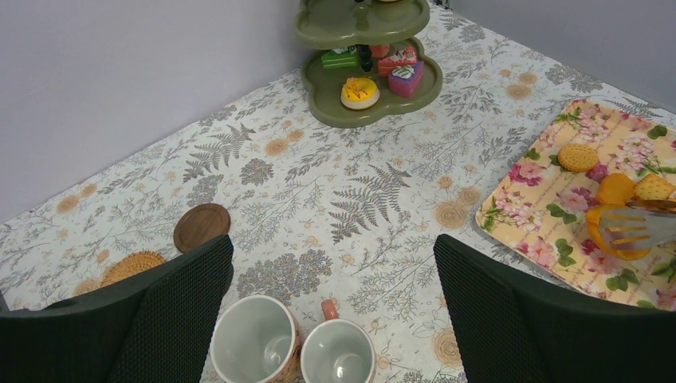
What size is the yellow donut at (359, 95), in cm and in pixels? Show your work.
Physical size: about 6.7 cm
Edges: (341, 93), (379, 93)
Apparent size = 379 - 341 = 38 px
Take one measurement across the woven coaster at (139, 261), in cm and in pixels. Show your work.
Physical size: about 8.6 cm
Edges: (104, 276), (158, 254)
Apparent size = sqrt((158 - 104)^2 + (276 - 254)^2) = 58 px
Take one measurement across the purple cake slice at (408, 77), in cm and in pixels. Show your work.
Physical size: about 5.2 cm
Edges: (392, 71), (419, 82)
Apparent size = sqrt((419 - 392)^2 + (82 - 71)^2) = 29 px
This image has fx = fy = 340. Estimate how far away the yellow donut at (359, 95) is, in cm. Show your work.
Distance from the camera = focal length * physical size / apparent size = 340 * 6.7 / 38 = 59.9 cm
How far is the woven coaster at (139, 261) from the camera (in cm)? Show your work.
Distance from the camera = focal length * physical size / apparent size = 340 * 8.6 / 58 = 50.4 cm
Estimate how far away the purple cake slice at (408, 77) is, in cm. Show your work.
Distance from the camera = focal length * physical size / apparent size = 340 * 5.2 / 29 = 61.0 cm
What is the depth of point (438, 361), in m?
0.368
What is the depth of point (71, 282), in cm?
50.6
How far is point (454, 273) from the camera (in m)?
0.125
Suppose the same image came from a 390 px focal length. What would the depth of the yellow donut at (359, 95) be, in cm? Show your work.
Distance from the camera = focal length * physical size / apparent size = 390 * 6.7 / 38 = 68.8 cm
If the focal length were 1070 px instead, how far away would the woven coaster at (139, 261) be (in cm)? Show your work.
Distance from the camera = focal length * physical size / apparent size = 1070 * 8.6 / 58 = 158.7 cm
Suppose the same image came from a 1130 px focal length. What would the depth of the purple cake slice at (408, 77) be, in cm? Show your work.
Distance from the camera = focal length * physical size / apparent size = 1130 * 5.2 / 29 = 202.6 cm
